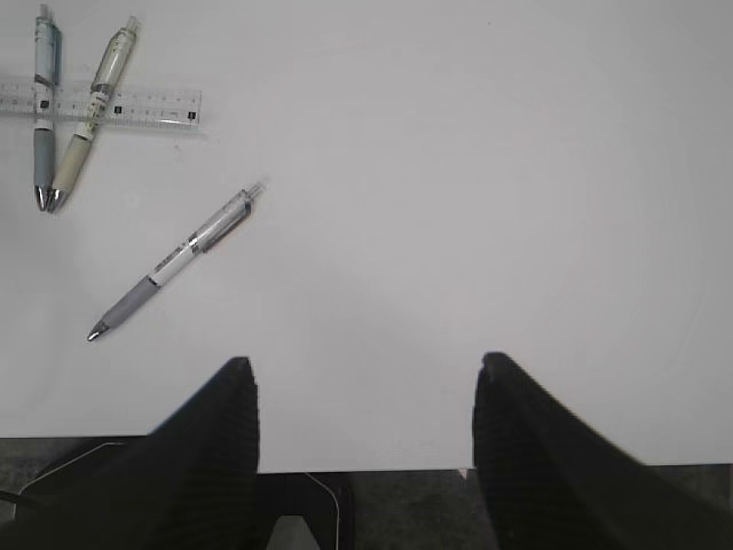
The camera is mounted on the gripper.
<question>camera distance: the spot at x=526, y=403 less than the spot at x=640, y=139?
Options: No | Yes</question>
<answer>Yes</answer>
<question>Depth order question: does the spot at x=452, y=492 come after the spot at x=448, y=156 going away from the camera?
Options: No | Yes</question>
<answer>Yes</answer>
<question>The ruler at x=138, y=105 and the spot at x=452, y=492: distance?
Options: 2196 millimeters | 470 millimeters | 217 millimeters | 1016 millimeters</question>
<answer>1016 millimeters</answer>
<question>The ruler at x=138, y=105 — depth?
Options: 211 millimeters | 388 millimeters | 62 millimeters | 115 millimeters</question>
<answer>388 millimeters</answer>
